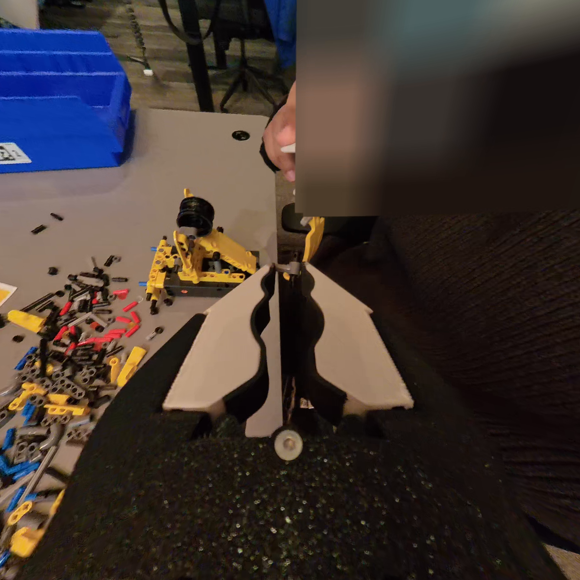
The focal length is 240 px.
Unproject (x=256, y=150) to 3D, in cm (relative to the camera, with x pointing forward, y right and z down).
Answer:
(44.8, -6.2, -25.7)

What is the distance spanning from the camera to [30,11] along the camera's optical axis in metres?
1.90

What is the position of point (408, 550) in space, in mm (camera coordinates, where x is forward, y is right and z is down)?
(39, 19, 42)

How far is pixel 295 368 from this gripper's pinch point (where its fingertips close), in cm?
17.2

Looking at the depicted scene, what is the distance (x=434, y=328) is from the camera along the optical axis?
22.0 centimetres

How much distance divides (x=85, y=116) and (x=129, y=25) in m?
3.44

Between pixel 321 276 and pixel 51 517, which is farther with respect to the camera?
pixel 51 517

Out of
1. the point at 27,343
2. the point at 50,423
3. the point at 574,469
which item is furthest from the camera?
the point at 27,343

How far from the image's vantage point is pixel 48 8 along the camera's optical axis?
2.45 metres

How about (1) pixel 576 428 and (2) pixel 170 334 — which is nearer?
(1) pixel 576 428

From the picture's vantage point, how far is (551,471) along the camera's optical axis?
14.7 centimetres

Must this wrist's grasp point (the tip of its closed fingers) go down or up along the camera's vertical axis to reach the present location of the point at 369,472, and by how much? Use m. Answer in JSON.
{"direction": "down", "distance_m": 0.050}

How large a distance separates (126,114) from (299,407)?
535mm

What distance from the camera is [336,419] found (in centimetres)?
7.2

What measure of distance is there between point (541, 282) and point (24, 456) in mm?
407

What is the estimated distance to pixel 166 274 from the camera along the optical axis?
273 millimetres

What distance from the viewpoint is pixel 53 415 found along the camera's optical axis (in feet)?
0.73

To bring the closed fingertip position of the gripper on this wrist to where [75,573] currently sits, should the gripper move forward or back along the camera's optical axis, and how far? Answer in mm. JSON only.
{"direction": "back", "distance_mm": 116}

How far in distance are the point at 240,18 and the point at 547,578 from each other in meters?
2.14

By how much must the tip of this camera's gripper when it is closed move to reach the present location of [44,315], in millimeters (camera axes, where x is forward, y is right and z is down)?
(118, -273, 42)

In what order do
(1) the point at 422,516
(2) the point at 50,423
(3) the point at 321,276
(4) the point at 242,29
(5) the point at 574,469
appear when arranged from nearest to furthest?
(1) the point at 422,516 < (3) the point at 321,276 < (5) the point at 574,469 < (2) the point at 50,423 < (4) the point at 242,29

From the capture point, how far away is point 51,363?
245 millimetres

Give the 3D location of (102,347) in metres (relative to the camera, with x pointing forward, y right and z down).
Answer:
(0.255, -0.197, 0.060)

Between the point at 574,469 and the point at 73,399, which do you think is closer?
the point at 574,469

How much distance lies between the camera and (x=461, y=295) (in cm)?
19.8

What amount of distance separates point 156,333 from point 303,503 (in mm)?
270

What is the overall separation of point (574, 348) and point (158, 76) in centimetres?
284.5
